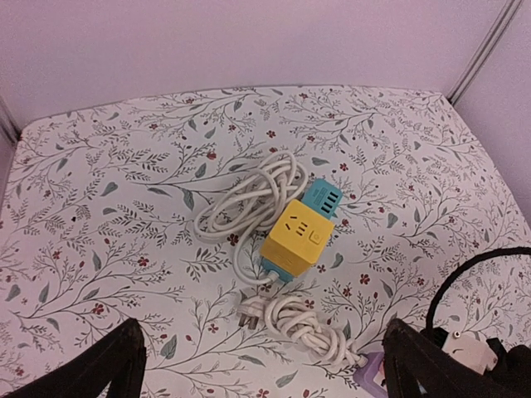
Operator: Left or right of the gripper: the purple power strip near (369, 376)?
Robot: Right.
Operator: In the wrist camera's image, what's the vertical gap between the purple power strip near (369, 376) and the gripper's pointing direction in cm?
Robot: Down: 23.2cm.
